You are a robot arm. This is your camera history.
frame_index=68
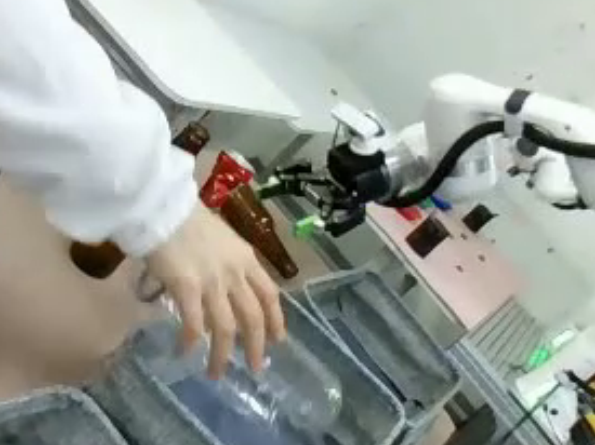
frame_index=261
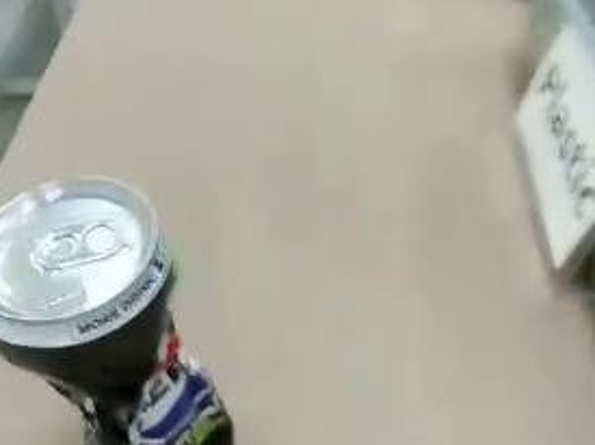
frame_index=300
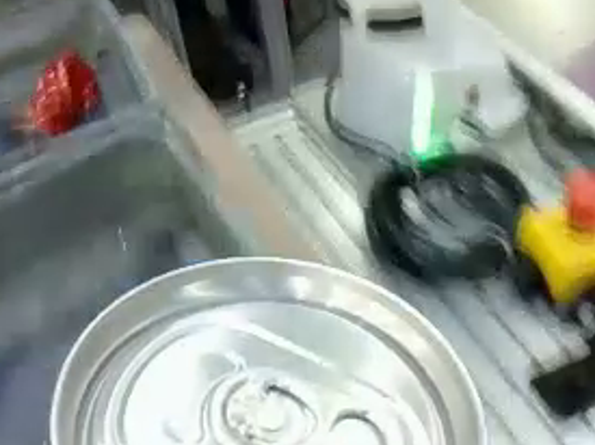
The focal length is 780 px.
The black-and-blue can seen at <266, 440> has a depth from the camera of 10 centimeters.
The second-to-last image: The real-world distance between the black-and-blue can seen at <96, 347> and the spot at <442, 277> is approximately 20 centimeters.
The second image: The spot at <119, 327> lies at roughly 19 centimeters from the camera.
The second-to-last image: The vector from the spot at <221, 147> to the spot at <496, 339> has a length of 19 centimeters.
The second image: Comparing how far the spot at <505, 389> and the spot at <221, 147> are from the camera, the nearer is the spot at <505, 389>.
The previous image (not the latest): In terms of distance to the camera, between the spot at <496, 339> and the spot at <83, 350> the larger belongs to the spot at <496, 339>.
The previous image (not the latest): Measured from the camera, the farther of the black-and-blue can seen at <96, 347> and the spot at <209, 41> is the spot at <209, 41>.
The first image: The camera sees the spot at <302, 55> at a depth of 293 centimeters.
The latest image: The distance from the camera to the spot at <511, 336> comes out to 64 centimeters.
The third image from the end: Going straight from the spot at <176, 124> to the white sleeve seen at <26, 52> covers 119 centimeters.
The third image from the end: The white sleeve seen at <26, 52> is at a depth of 47 centimeters.
